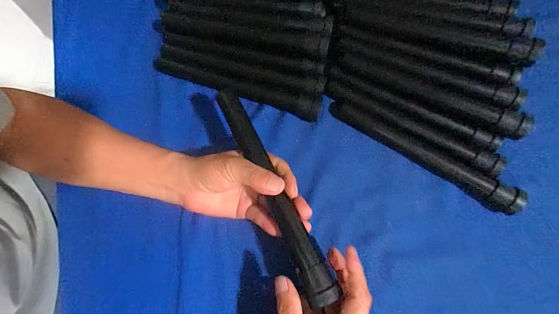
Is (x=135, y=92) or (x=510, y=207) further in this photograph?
(x=135, y=92)

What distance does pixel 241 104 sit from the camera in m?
0.40

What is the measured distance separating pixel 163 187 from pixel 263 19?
0.28 metres

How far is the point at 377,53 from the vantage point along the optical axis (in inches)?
15.77

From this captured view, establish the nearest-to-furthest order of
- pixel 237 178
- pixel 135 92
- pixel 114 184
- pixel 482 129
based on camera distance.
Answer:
pixel 237 178, pixel 114 184, pixel 482 129, pixel 135 92

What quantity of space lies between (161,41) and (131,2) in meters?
0.10

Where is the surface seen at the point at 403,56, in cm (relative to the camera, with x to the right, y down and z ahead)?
(17.6, -14.3, 39.7)

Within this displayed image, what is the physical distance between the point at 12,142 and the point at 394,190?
0.44 m

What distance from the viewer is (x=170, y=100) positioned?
41.8cm

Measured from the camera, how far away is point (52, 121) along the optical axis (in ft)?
1.02

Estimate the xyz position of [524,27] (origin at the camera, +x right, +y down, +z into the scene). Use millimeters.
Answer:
(313, -166, 356)

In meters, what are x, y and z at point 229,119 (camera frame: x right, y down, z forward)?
(-0.074, -0.055, 0.408)

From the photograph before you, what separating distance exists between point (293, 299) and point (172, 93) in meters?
0.33

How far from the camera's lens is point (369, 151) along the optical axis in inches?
15.18

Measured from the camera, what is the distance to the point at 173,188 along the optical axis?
1.023 feet

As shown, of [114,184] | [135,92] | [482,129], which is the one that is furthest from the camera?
[135,92]

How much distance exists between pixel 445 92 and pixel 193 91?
357 millimetres

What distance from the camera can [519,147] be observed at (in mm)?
367

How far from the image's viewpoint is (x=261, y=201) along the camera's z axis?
32.1cm

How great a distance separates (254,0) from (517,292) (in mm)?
506

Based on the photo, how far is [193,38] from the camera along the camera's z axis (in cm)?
41.7

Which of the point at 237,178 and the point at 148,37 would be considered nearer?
the point at 237,178

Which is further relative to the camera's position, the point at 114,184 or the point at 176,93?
the point at 176,93
